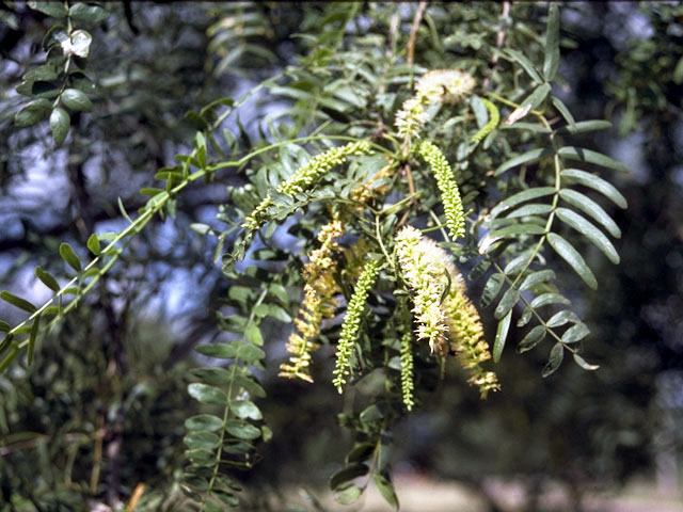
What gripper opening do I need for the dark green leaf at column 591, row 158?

0.006 m

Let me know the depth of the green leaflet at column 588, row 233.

0.488 m

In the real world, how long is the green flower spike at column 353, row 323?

0.054 m

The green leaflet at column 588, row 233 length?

0.034 m

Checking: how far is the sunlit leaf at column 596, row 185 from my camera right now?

0.511 m

